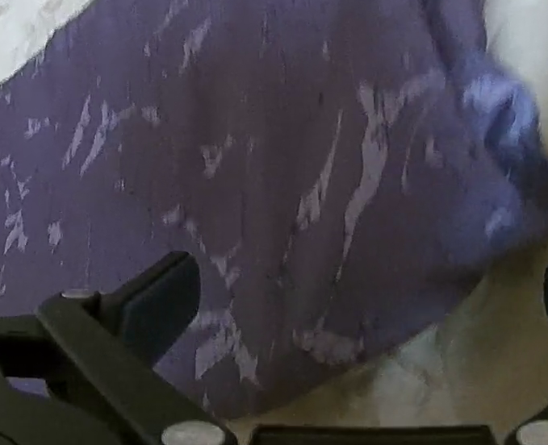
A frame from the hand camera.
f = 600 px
<question>Seen from the camera, which is farther off, the garment near <223, 110> or the spot at <244, 239>?</question>
<answer>garment near <223, 110></answer>
<question>Seen from the camera, which is farther off, the spot at <112, 400> or the spot at <307, 321>?</question>
<answer>spot at <307, 321></answer>
<question>Seen from the camera, which is farther off, the spot at <326, 47> or the spot at <390, 144>?</question>
<answer>spot at <326, 47></answer>
